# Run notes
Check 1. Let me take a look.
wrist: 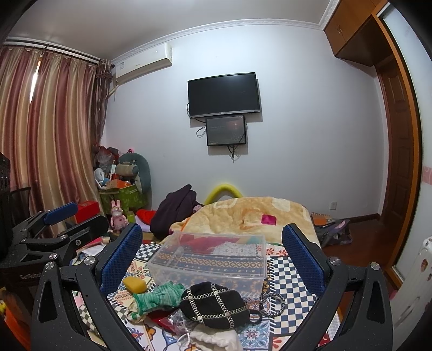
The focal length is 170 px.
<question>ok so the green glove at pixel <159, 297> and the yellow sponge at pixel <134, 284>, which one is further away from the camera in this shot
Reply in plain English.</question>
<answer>That would be the yellow sponge.</answer>
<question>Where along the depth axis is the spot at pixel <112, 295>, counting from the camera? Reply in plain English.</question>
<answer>Depth: 11.2in.</answer>
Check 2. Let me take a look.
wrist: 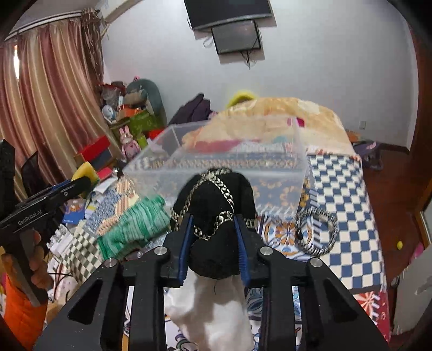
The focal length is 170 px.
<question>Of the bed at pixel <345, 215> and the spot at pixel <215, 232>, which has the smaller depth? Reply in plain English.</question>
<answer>The closer one is the spot at pixel <215, 232>.</answer>
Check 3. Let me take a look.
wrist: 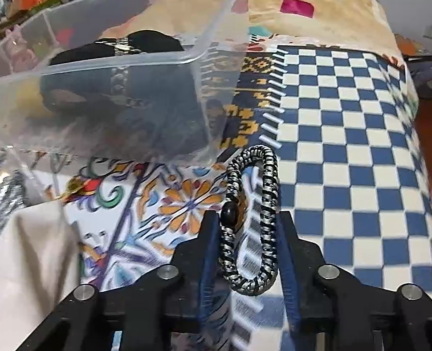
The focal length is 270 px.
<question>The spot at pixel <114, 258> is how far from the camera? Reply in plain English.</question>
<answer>It's 5.1in away.</answer>
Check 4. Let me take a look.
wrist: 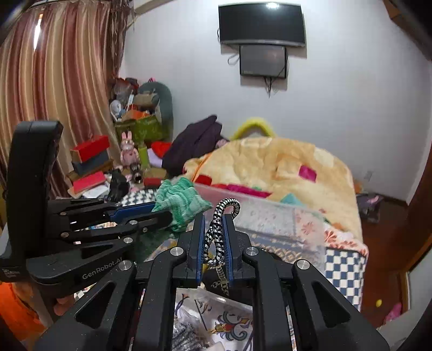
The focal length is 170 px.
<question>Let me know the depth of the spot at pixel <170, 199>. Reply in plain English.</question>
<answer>Roughly 6.9in from the viewpoint.</answer>
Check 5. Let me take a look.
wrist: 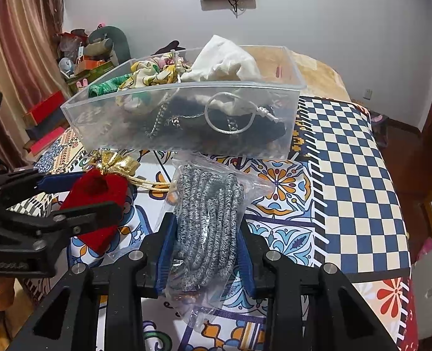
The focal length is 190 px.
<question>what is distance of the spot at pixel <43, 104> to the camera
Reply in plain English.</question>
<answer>28.3in, roughly.</answer>
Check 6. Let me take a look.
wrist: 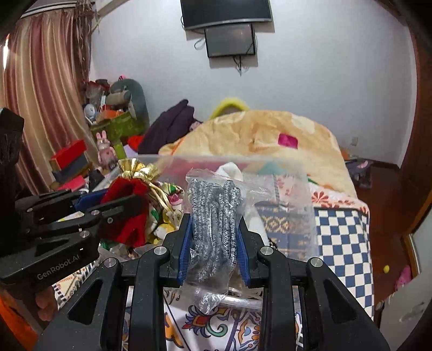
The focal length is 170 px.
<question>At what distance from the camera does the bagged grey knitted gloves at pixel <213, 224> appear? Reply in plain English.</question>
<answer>I'd estimate 4.1in.</answer>
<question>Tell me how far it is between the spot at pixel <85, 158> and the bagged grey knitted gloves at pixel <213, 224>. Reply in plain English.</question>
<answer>~48.5in</answer>
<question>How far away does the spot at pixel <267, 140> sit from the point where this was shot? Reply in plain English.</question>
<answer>Roughly 24.1in from the viewpoint.</answer>
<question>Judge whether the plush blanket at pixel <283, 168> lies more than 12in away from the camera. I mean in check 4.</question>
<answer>Yes.</answer>
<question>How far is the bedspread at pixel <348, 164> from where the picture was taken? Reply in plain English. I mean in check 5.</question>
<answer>About 6.1in from the camera.</answer>
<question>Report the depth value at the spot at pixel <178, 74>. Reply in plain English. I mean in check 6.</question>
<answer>About 52.4in.</answer>
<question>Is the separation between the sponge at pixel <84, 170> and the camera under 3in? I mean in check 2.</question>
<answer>No.</answer>
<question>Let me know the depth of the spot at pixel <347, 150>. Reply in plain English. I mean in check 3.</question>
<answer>The camera is 5.9in from the spot at pixel <347, 150>.</answer>
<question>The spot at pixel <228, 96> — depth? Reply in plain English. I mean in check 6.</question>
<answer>Approximately 53.5in.</answer>
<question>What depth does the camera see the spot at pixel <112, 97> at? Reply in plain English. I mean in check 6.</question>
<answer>Maybe 55.1in.</answer>
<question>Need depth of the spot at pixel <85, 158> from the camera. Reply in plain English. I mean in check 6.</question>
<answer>36.7in or so.</answer>
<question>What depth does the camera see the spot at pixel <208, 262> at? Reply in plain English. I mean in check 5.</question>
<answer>Looks like 3.9in.</answer>
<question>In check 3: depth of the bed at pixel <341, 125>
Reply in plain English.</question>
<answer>I'd say 6.3in.</answer>
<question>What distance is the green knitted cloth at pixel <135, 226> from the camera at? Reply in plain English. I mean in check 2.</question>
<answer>Roughly 6.8in.</answer>
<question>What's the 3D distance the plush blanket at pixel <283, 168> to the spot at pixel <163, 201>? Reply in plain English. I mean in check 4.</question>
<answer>roughly 23.8in</answer>
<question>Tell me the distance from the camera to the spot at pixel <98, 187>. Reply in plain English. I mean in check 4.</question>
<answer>Roughly 30.0in from the viewpoint.</answer>
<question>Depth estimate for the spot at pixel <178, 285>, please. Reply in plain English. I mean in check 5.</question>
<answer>Estimated at 3.9in.</answer>
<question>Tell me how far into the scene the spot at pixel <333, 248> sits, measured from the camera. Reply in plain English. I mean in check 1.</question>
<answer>Approximately 45.7in.</answer>
